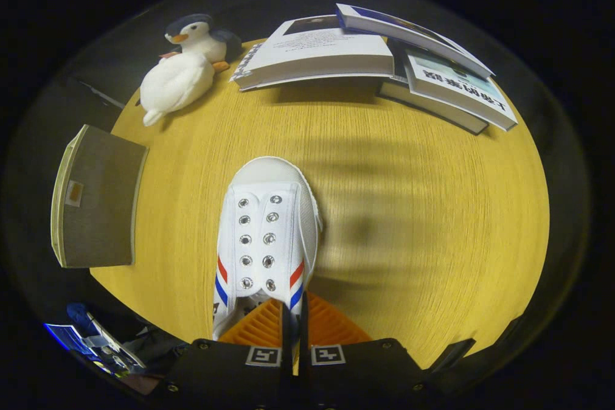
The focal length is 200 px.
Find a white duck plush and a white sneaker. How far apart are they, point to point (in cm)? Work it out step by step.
White duck plush: at (170, 98), depth ≈ 22.6 cm
White sneaker: at (269, 216), depth ≈ 13.9 cm
Difference in the image plane ≈ 30.2 cm
Depth difference = 22.6 - 13.9 = 8.7 cm
Total distance = √(difference in the image plane² + depth difference²) = √(30.2² + 8.7²) = 31.4 cm
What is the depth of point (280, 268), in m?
0.128
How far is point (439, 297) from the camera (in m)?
0.182
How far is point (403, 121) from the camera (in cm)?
21.4
